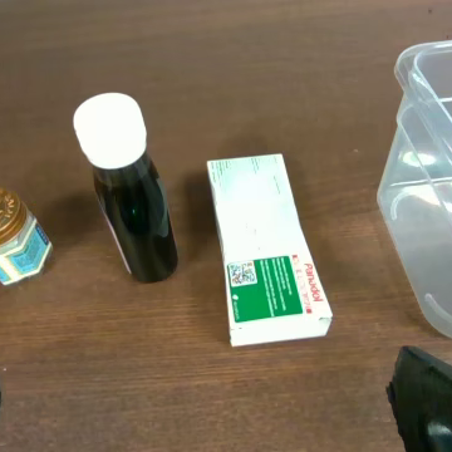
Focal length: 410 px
### To place the white cap near column 109, row 119 at the white-and-green carton near column 279, row 308, would a person move it down or up in the picture?
down

### Which way must the white cap near column 109, row 119 move to reach the white-and-green carton near column 279, row 308, left or right?
right

### Is 5 cm forward too far, in the sense that the gripper's fingertips would go past the white cap near column 109, row 119? Write 1 for yes and 0 for no.
0

